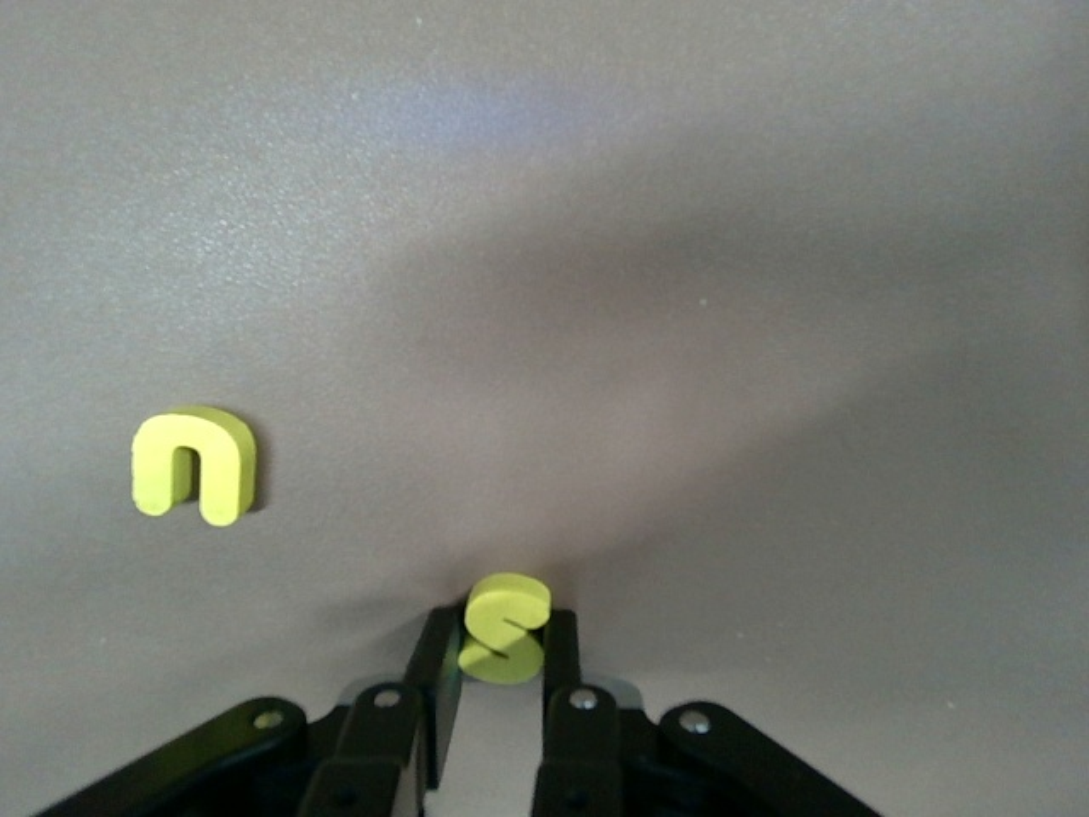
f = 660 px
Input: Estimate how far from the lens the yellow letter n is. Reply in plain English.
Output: Depth: 0.139 m.
